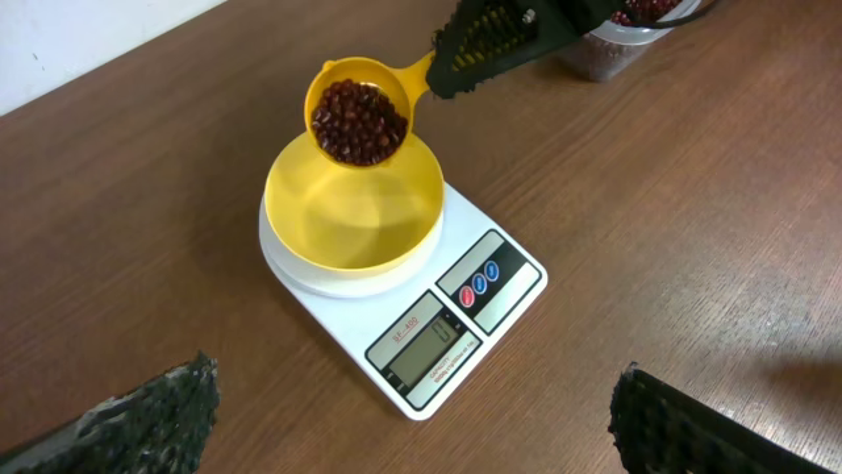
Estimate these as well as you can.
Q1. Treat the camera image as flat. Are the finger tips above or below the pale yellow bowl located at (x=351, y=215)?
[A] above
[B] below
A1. [B]

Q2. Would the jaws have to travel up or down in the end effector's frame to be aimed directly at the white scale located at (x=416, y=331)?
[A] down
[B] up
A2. [A]

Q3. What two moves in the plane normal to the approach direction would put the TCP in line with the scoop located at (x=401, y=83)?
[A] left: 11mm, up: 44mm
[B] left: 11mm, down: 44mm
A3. [A]

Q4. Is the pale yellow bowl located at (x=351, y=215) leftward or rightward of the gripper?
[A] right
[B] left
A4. [B]

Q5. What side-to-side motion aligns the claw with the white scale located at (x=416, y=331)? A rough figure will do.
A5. Left: 3mm.

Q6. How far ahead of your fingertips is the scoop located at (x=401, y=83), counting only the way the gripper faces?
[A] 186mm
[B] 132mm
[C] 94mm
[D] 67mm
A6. [A]

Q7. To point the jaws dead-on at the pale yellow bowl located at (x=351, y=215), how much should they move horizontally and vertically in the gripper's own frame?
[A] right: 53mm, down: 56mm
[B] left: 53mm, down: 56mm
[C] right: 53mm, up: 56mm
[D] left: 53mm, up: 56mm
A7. [B]

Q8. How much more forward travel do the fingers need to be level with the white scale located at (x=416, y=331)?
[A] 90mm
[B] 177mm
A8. [B]

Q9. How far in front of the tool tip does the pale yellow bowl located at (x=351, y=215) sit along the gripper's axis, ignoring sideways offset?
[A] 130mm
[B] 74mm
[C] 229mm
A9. [C]

